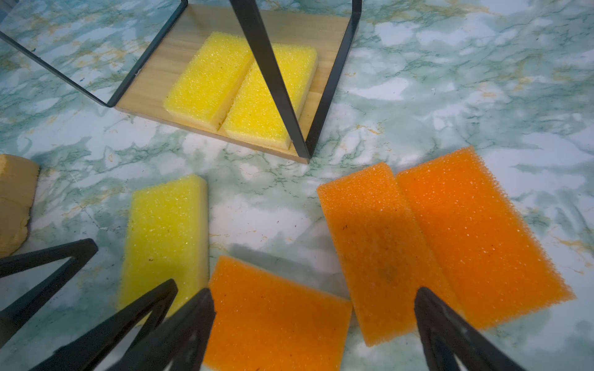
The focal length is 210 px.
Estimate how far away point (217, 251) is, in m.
0.200
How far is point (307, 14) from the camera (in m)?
0.287
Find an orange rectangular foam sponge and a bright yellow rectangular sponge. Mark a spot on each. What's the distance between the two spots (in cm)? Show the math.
Orange rectangular foam sponge: pixel (388, 263), depth ≈ 15.5 cm
Bright yellow rectangular sponge: pixel (203, 91), depth ≈ 23.2 cm
Difference in the image plane ≈ 23.5 cm
Depth difference = 23.2 − 15.5 = 7.7 cm
Distance = √(difference in the image plane² + depth difference²) = √(23.5² + 7.7²) = 24.7 cm
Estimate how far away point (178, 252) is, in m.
0.183
